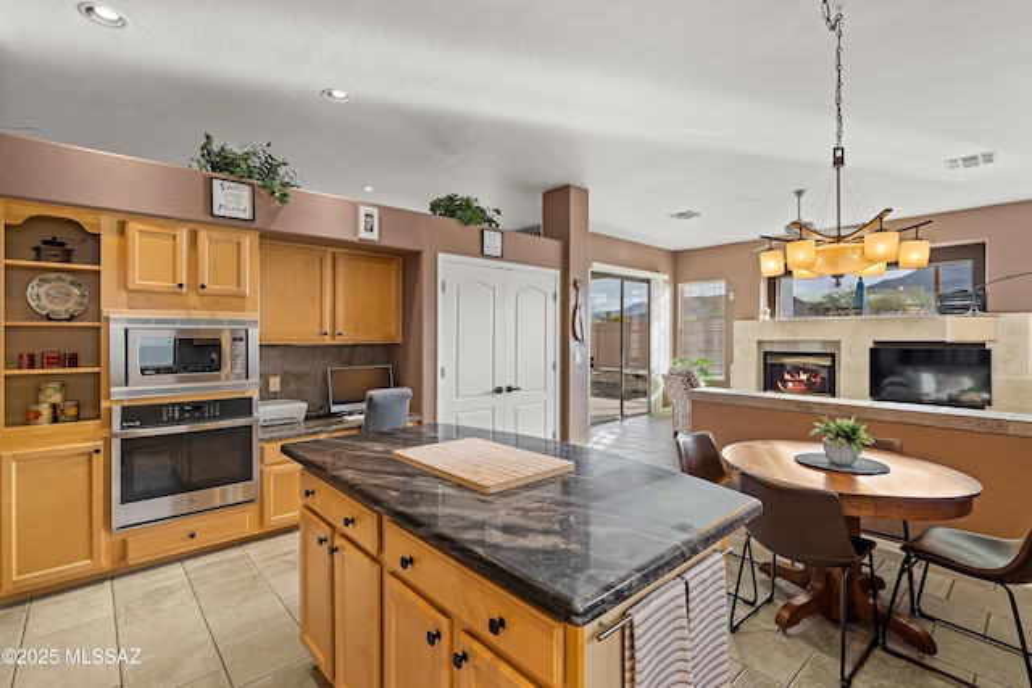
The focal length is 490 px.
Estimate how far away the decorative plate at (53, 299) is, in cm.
268.8
